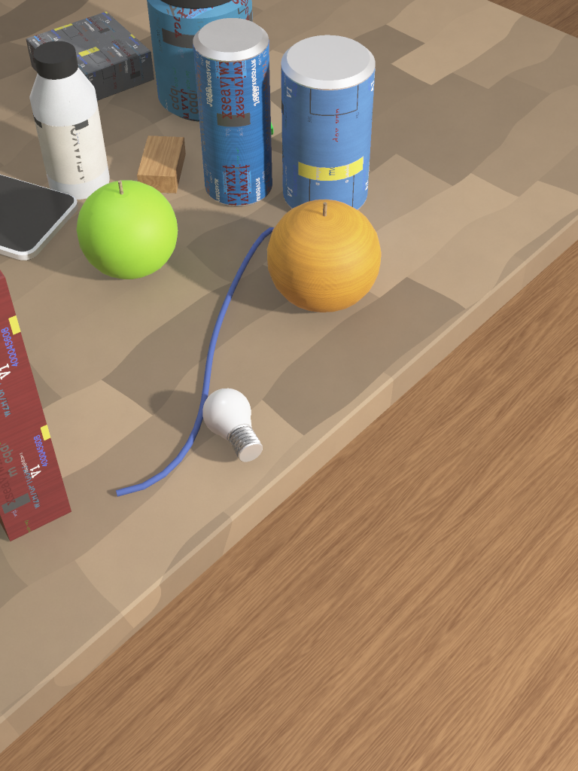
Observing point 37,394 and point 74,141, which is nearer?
point 37,394

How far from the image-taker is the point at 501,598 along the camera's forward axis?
1.38 metres

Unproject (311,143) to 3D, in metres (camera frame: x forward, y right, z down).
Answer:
(0.757, 0.016, -0.173)

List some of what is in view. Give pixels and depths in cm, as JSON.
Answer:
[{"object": "can", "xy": [234, 110], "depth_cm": 75.3}]

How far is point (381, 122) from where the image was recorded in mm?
896

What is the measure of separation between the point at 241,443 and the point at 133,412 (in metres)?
0.09

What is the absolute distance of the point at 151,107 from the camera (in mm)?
913

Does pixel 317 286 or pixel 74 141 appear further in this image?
pixel 74 141

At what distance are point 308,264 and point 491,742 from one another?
2.568 feet

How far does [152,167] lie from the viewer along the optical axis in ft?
2.72

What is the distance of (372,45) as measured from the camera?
97.5 centimetres

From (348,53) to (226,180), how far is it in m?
0.13

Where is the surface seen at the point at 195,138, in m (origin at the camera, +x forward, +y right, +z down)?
(0.882, -0.078, -0.205)

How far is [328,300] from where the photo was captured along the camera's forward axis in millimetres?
709

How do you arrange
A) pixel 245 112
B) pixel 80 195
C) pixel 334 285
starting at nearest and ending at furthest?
pixel 334 285
pixel 245 112
pixel 80 195

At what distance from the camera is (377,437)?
155.8 centimetres

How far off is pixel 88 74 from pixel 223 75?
8.36 inches

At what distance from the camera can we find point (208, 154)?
2.600 feet
